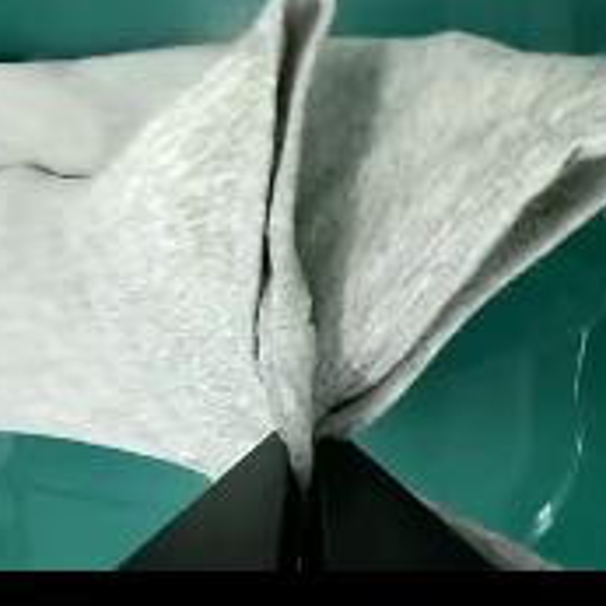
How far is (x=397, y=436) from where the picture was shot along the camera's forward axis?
1.005 feet

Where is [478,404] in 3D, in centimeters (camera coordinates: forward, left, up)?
(29.6, -6.4, -3.7)

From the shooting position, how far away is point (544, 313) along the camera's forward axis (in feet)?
0.927

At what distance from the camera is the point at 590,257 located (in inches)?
10.80

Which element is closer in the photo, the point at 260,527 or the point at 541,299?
the point at 260,527

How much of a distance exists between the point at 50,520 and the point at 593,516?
225 millimetres

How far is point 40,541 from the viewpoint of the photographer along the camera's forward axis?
1.160 ft

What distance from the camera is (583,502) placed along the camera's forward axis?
0.295 metres

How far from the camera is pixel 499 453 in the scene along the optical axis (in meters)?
0.298

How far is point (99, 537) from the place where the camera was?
13.59 inches

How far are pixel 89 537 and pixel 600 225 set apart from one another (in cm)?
24.3

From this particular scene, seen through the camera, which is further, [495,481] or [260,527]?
[495,481]

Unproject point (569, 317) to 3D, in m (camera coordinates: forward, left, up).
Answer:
(0.281, -0.091, -0.005)

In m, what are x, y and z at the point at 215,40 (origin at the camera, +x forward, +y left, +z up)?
(0.286, 0.031, 0.093)

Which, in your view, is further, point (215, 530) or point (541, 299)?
point (541, 299)

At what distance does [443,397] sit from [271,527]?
0.620 ft

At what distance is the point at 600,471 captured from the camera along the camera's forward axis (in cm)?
29.1

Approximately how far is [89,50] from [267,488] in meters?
0.223

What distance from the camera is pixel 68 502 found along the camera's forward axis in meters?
0.345

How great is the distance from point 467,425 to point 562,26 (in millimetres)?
140
